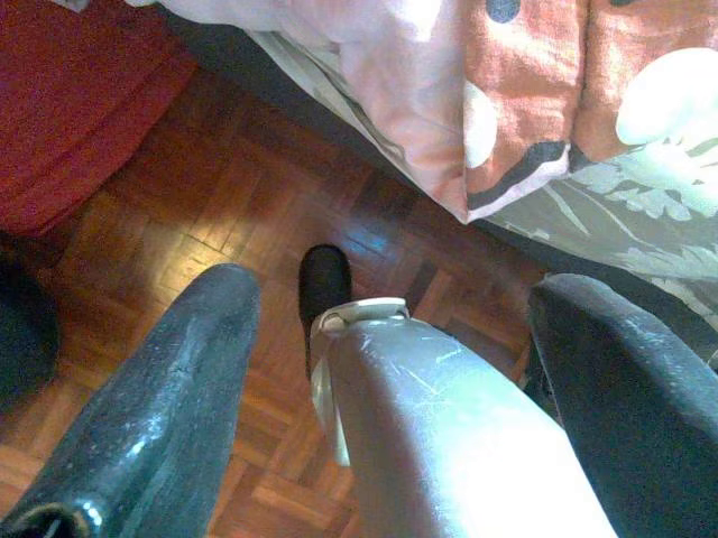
(1) Depth to the surface at (166, 238), please.
Solution: 609 millimeters.
(2) Tell me how far into the scene the brown wooden floor at (226, 191) sits, measured from the camera.
Solution: 609 millimeters.
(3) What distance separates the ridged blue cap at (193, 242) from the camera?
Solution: Not in this picture.
(4) How far back from the lens is the surface at (465, 446)?
Solution: 126 millimeters.
